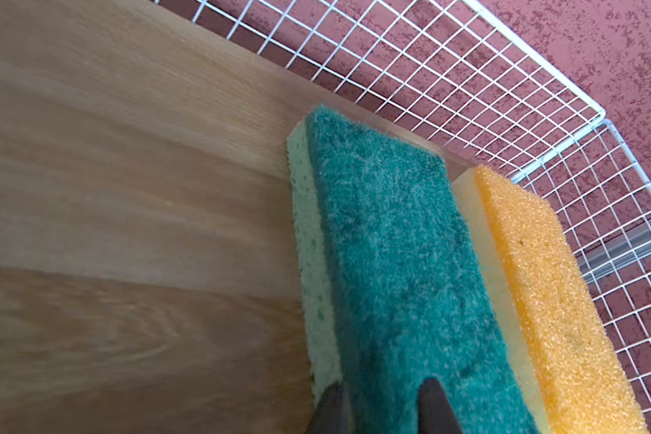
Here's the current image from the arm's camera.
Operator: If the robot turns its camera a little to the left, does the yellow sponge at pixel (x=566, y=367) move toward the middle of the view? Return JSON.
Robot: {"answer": "no"}
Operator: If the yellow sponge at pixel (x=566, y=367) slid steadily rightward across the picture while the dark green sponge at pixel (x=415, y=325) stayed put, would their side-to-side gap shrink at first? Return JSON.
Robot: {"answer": "no"}
